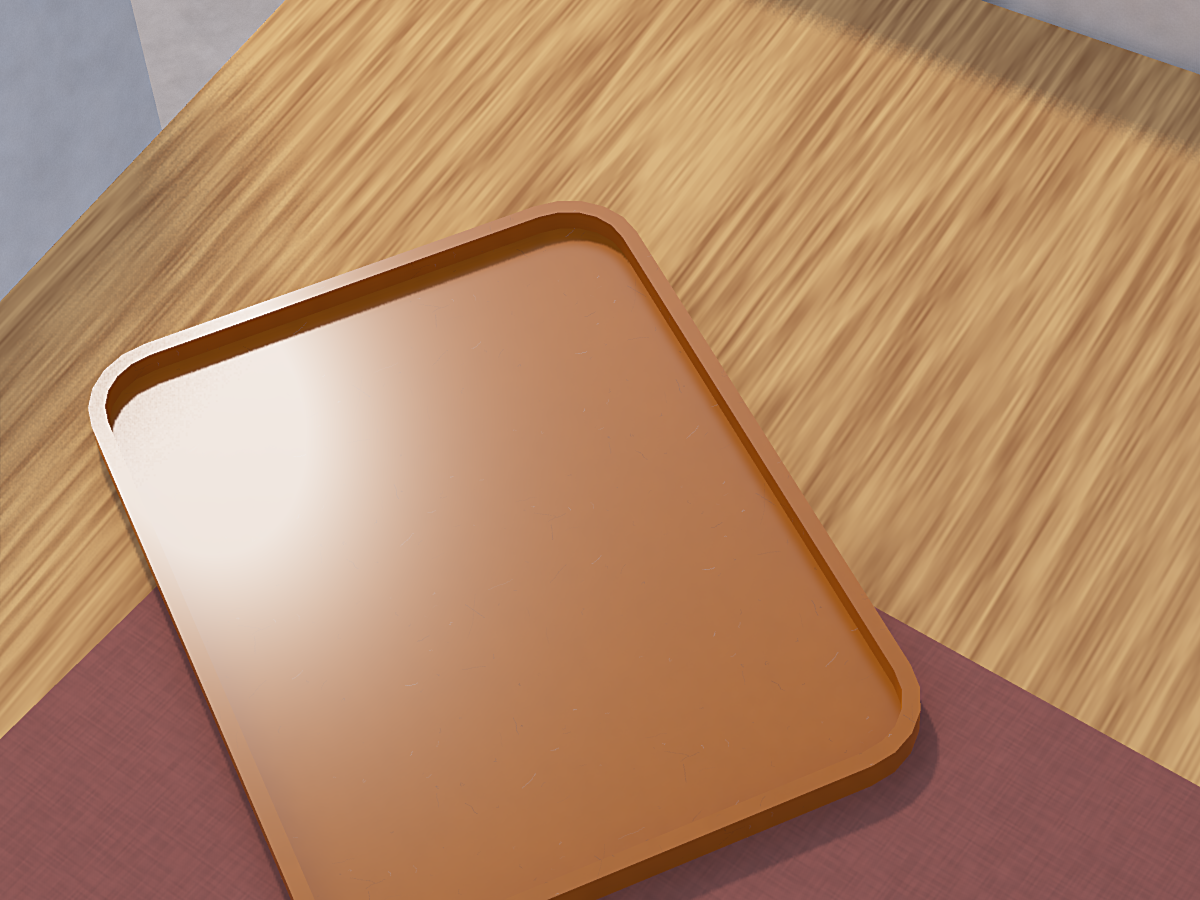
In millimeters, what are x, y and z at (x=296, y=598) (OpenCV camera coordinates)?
(-101, 49, 937)

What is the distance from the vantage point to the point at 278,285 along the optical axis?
3.390 feet

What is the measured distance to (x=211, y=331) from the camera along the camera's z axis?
1003mm

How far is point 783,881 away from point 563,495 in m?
0.166

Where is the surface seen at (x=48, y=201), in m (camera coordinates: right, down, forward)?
(-0.284, -0.128, 1.447)

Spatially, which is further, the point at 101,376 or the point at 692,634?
the point at 101,376

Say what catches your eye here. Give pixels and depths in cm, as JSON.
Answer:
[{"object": "tray", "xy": [496, 573], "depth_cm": 93.9}]

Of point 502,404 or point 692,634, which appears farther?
point 502,404

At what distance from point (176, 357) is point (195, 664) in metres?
0.140

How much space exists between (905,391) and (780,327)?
5.3 cm

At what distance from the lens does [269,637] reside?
0.927 m

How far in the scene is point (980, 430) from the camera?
0.972m

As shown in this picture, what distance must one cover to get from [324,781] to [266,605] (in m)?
0.074

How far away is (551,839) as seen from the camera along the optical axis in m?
0.873

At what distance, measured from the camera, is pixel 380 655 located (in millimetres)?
920

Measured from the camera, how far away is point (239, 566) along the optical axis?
94.7 centimetres

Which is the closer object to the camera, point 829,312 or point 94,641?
point 94,641

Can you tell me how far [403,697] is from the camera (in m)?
0.909
